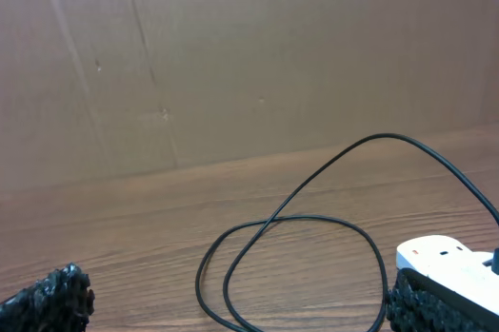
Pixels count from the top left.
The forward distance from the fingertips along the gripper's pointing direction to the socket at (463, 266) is 117mm.
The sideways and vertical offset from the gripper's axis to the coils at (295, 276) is 53mm to the right and 171mm down.
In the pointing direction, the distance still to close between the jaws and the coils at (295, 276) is 183mm.
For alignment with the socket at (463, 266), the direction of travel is right.
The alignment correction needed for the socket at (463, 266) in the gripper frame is 171mm to the right and 99mm down.
